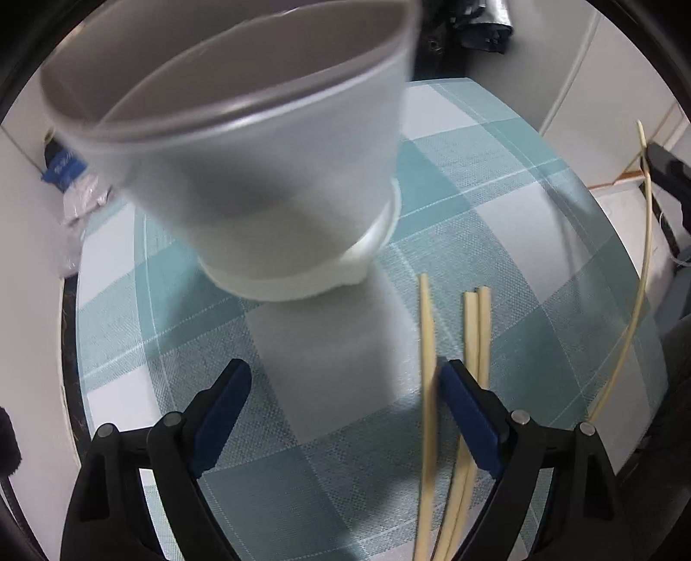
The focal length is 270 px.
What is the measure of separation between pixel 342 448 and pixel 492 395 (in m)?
0.07

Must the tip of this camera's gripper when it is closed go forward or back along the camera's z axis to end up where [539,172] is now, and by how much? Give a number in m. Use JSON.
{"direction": "forward", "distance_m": 0.034}

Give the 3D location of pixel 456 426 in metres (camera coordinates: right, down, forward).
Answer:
(0.055, 0.066, 0.113)

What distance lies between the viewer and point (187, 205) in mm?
58

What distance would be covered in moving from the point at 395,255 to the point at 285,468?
0.13 meters

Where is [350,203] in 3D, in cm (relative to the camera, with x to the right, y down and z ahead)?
(0.2, -3.1, 8.7)

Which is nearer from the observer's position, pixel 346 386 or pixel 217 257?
pixel 217 257

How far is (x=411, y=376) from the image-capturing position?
123 mm

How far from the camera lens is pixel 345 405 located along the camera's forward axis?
120 mm

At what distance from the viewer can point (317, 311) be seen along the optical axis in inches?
5.37

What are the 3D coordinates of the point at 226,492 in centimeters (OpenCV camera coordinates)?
(-6.4, 10.7, 10.4)

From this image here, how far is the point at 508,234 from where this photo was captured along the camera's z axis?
14.7 cm

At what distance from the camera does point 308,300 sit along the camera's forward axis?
5.45 inches

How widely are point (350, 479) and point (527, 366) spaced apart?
0.11m

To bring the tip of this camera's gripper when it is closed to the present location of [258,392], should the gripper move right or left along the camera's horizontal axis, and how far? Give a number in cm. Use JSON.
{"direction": "left", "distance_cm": 4.3}

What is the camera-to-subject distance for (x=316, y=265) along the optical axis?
0.384ft

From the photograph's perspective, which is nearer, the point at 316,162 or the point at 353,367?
the point at 316,162

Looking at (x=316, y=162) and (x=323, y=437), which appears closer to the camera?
(x=316, y=162)

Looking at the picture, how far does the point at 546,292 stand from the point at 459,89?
0.24m

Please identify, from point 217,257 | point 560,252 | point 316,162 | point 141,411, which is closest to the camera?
point 316,162

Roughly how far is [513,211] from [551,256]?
0.04 meters

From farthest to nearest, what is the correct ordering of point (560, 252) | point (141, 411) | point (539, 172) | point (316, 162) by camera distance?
1. point (539, 172)
2. point (560, 252)
3. point (141, 411)
4. point (316, 162)

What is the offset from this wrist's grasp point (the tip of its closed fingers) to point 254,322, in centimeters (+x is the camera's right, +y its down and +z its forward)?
(-4.8, -2.0, 0.5)

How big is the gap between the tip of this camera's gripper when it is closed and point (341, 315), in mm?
25

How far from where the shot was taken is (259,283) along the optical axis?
12.2 centimetres

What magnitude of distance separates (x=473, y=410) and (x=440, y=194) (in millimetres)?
133

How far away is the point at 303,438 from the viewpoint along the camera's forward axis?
0.378ft
